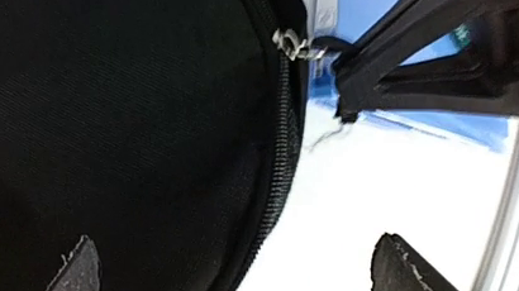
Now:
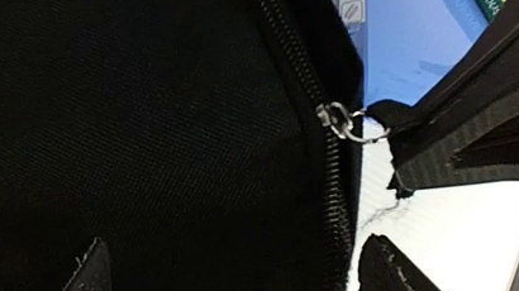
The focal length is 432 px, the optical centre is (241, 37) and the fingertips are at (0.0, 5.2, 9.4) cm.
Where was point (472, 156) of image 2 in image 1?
[401, 86]
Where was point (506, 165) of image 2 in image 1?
[430, 95]
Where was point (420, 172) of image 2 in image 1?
[355, 93]
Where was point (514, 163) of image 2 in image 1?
[436, 94]
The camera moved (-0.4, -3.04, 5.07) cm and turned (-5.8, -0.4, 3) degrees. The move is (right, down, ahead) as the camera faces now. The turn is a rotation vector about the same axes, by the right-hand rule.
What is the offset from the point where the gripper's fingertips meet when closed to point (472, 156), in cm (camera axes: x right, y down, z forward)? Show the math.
In image 1: (401, 86)
Lens distortion: too large to triangulate
Depth by eye ≈ 10.8 cm
Right of the camera ≈ 6.6 cm
Down from the camera ≈ 3.4 cm
From the fingertips = (right, down, depth) − fingertips = (6.6, 3.4, 10.8) − (0.0, 5.2, 9.4) = (6.6, -1.8, 1.4) cm
Is that point where the fingertips would close? no
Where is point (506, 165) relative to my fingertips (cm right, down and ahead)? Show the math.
In image 1: (430, 95)
Lens distortion: too large to triangulate
Depth by eye ≈ 10.3 cm
Right of the camera ≈ 7.6 cm
Down from the camera ≈ 3.6 cm
From the fingertips = (right, down, depth) − fingertips = (7.6, 3.6, 10.3) − (0.0, 5.2, 9.4) = (7.6, -1.6, 0.9) cm
Is that point where the fingertips would close? no
